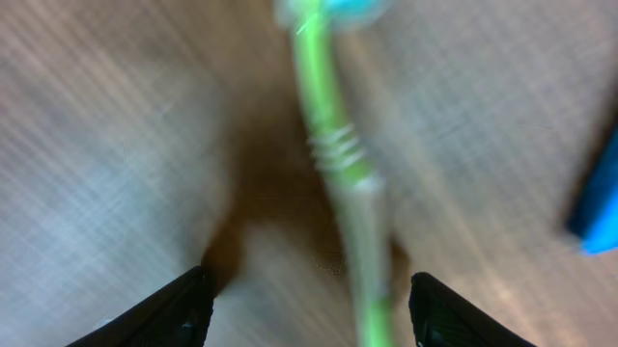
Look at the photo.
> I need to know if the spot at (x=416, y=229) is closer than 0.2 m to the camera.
Yes
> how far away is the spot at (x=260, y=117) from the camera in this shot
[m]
0.084 m
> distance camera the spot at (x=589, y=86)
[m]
0.090 m
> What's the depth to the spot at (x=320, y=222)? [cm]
9.4 cm
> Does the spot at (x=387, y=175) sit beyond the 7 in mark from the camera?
No
